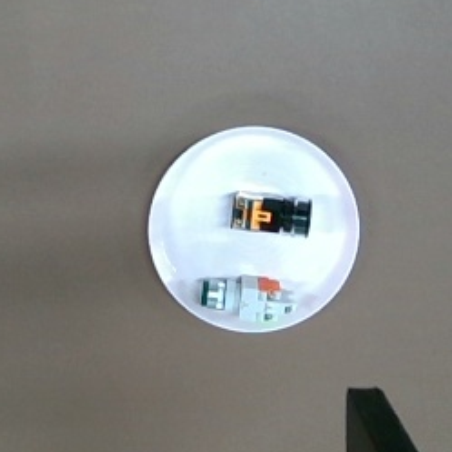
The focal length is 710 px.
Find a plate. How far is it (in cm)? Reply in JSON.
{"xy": [195, 245], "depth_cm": 63.5}
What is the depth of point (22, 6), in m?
0.619
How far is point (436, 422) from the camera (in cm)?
65.0
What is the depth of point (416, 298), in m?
0.638
